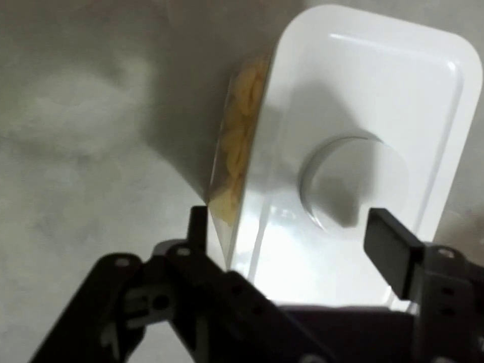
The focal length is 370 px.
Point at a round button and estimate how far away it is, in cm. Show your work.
Pixel: (356, 173)
Opposite edges: (309, 214), (399, 154)
Size in pixels = sqrt((399 - 309)**2 + (214 - 154)**2) = 108 px
Physical size ~ 5.0 cm
Depth = focal length * physical size / size in pixels = 370 * 5.0 / 108 = 17.1 cm
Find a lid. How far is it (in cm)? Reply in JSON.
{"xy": [376, 78], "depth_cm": 17.0}
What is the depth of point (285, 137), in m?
0.171
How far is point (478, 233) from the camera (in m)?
0.398
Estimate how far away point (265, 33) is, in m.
0.318
